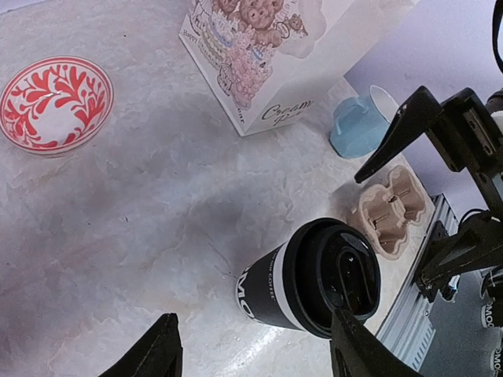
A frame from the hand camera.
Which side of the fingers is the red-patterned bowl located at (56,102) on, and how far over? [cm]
Left: 20.7 cm.

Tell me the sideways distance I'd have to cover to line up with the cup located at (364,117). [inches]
Right: 6.2 in.

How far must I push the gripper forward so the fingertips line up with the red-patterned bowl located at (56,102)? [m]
About 0.189 m.

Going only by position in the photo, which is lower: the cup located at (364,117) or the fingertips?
The fingertips.

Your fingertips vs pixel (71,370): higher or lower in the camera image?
Higher.

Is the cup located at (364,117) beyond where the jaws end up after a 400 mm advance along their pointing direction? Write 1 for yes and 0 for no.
0

